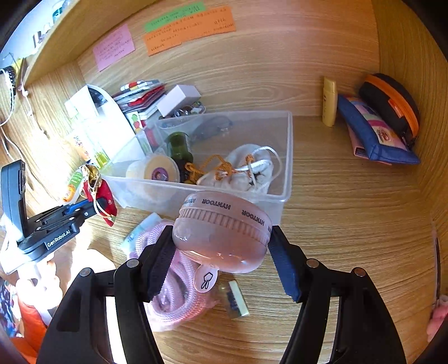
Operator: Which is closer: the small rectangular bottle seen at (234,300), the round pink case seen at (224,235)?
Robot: the round pink case
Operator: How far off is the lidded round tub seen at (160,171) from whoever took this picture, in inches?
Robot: roughly 8.8 in
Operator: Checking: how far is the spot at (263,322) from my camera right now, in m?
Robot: roughly 0.117 m
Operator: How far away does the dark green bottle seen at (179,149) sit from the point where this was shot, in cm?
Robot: roughly 26.2 cm
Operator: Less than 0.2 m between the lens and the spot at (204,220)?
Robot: yep
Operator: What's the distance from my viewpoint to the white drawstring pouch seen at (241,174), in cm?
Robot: roughly 17.0 cm
